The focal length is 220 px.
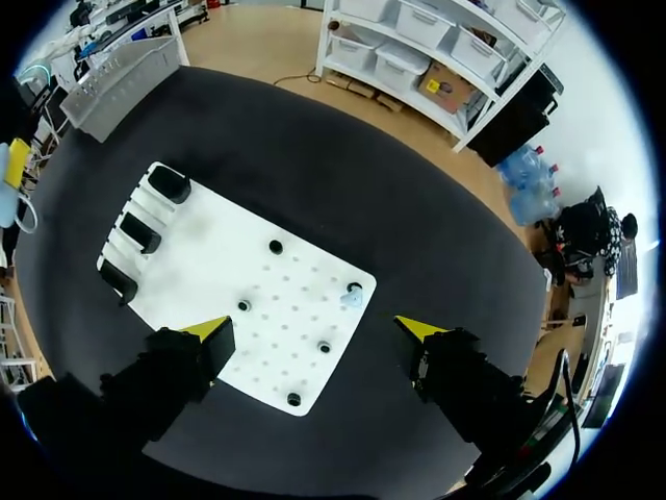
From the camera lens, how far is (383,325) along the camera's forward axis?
0.656ft

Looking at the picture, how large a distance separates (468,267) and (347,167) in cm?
19.2

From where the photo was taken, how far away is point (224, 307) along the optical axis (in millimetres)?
181

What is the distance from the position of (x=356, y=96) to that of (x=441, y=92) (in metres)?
0.597

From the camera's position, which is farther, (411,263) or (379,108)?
(379,108)

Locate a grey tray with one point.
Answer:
[126, 73]

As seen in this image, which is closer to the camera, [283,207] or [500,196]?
[283,207]

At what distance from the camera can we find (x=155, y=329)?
166 mm

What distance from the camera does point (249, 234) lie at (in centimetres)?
20.0

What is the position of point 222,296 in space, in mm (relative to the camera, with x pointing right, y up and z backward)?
(-89, -48, -183)

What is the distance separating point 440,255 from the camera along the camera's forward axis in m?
0.225

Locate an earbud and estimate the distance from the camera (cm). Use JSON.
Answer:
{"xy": [353, 297], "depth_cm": 16.8}

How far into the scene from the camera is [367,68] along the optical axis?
1119mm

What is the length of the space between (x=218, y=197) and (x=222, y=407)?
0.218m

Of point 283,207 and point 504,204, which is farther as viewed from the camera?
point 504,204

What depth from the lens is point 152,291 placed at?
173 millimetres

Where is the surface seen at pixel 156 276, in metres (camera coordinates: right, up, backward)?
(-0.166, -0.034, -0.178)

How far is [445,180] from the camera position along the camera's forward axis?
0.253m

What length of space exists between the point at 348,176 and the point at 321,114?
0.103 meters
